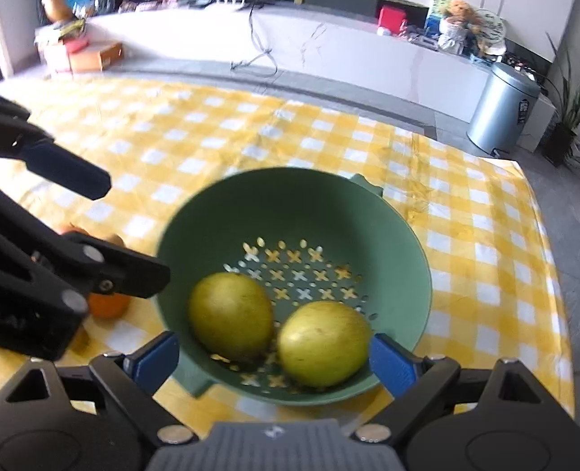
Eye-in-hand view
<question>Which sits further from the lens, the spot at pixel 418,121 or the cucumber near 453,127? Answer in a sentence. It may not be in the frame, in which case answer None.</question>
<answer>None</answer>
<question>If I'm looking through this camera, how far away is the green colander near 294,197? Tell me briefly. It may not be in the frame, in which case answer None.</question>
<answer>30.0 cm from the camera.</answer>
